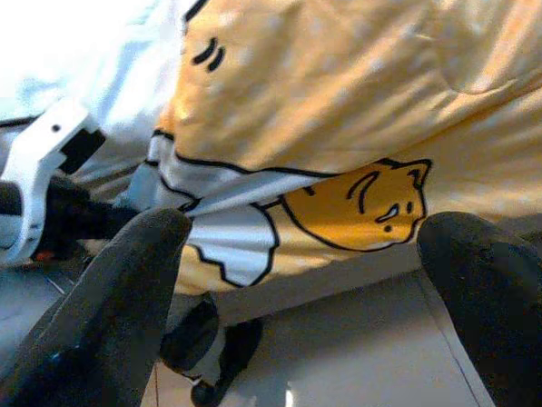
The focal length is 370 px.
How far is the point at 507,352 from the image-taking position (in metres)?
0.071

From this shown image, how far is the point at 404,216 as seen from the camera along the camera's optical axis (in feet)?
1.144

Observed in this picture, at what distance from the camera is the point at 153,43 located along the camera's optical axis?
0.279 m

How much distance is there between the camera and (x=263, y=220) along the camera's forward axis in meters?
0.336

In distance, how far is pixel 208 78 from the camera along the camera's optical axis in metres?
0.249

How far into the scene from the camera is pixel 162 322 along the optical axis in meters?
0.089

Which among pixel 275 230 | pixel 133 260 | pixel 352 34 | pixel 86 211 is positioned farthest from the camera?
pixel 275 230

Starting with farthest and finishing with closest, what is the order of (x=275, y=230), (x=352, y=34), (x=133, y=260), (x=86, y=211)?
(x=275, y=230), (x=86, y=211), (x=352, y=34), (x=133, y=260)

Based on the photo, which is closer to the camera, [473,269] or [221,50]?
[473,269]

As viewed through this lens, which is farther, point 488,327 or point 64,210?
point 64,210

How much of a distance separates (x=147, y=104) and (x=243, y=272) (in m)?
0.175

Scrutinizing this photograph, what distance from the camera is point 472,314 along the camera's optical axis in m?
0.081

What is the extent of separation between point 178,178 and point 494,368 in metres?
0.264

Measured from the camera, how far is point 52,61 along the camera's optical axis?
0.276 meters

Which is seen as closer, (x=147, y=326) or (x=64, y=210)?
(x=147, y=326)

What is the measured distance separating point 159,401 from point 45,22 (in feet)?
2.183

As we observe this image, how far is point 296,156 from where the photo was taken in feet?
0.930

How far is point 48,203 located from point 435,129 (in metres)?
0.273

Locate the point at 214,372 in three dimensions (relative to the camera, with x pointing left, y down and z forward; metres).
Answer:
(0.108, 0.324, 0.713)

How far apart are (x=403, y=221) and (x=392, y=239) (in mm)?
21

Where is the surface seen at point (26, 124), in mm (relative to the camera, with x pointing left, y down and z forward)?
(184, -59, 278)

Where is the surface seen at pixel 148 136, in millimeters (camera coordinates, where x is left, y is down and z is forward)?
(99, -54, 297)

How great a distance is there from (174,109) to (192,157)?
3.8 centimetres
